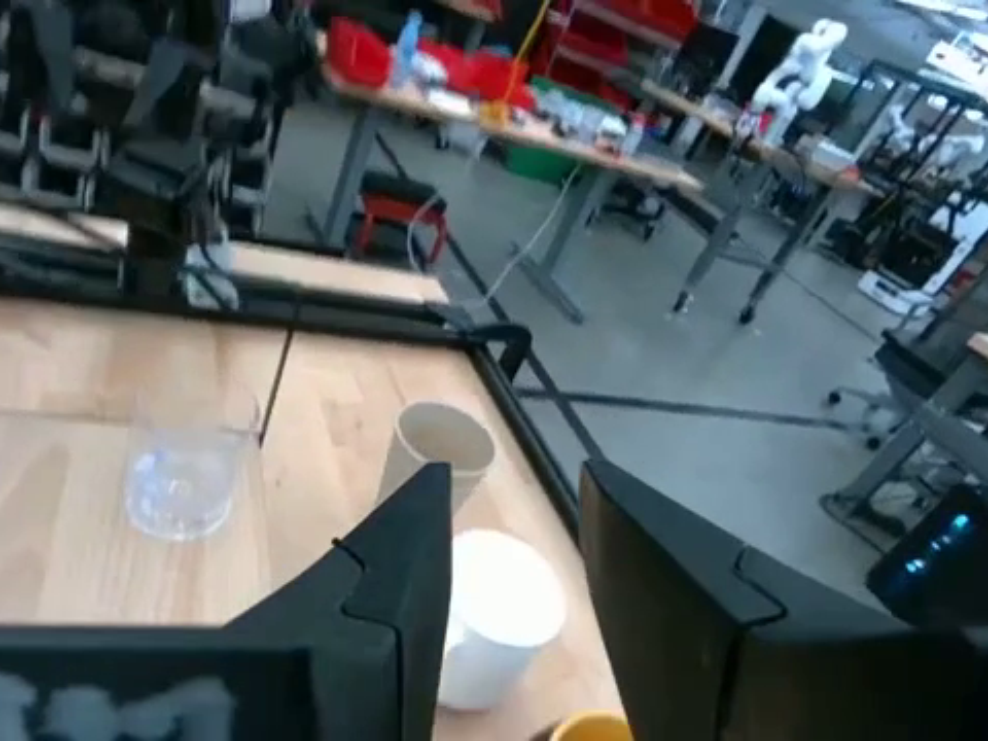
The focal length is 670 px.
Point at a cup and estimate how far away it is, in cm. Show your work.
Pixel: (509, 597)
Edges: (496, 703), (513, 537)
Size in the image = √((513 - 496)² + (703 - 537)²) = 167 px
True size ≈ 10.4 cm
Depth = focal length · true size / size in the image = 670 · 10.4 / 167 = 41.7 cm
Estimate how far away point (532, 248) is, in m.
3.552
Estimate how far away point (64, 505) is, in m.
0.401
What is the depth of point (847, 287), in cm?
528.0
